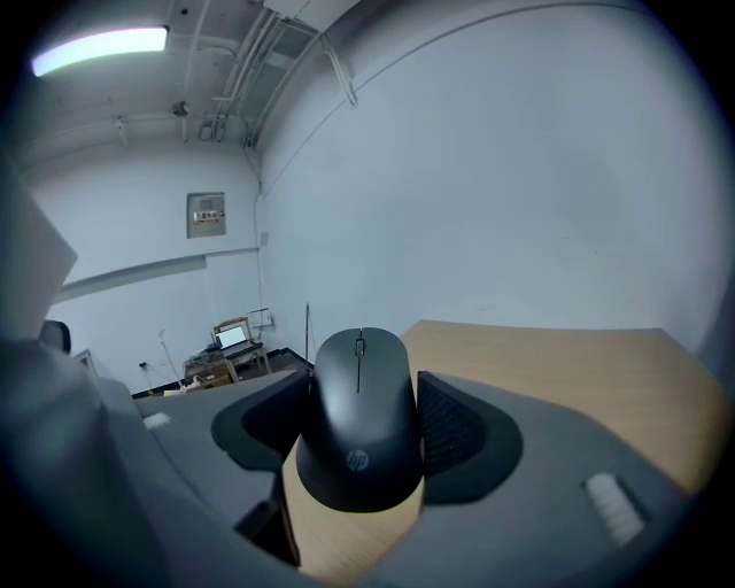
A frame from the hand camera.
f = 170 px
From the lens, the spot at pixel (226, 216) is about 1.61m away.
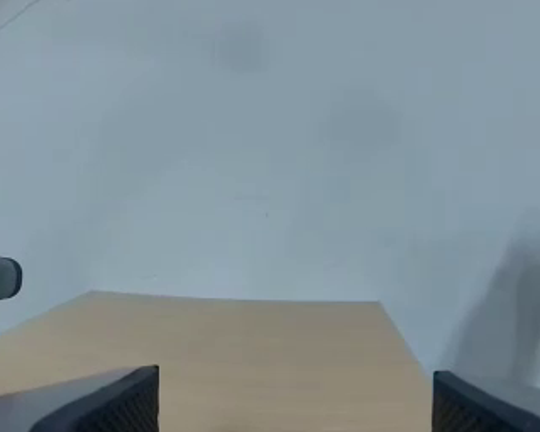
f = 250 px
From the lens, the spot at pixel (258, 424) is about 0.27m away.
